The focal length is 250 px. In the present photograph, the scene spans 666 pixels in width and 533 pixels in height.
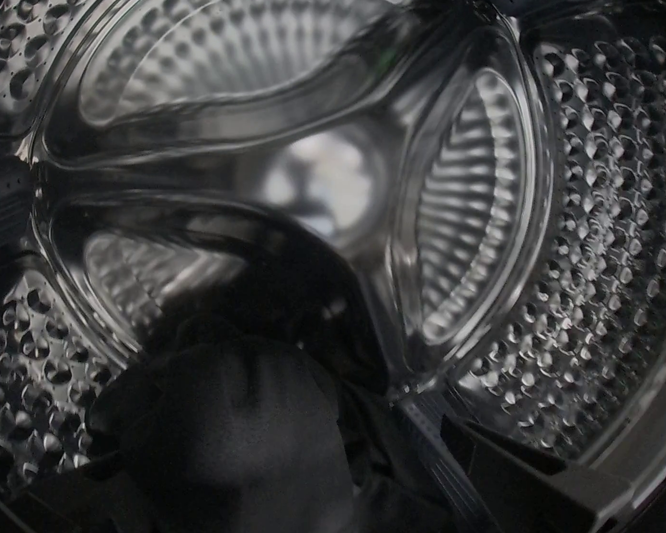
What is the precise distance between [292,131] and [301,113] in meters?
0.013

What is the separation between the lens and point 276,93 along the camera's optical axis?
144mm

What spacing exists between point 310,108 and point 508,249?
9.49 inches

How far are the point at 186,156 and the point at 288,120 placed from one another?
0.076 m

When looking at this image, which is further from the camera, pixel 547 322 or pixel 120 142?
pixel 547 322

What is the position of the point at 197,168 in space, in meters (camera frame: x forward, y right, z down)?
(0.157, -0.094, -0.071)

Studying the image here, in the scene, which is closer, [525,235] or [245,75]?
[245,75]

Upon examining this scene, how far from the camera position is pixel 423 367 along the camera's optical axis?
0.263 m

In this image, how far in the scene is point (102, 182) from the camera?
150mm

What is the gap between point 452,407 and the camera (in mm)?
229

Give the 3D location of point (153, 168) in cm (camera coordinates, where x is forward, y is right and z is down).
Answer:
(15.4, -13.1, -7.6)

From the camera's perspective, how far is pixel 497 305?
0.250 m

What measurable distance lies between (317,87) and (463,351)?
294 mm

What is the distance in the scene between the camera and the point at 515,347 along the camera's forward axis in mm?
218

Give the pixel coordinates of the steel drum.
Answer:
(607,215)

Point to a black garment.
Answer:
[244, 466]

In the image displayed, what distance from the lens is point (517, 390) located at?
195mm

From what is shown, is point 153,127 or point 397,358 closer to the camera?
point 153,127

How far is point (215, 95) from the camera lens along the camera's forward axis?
14.3cm
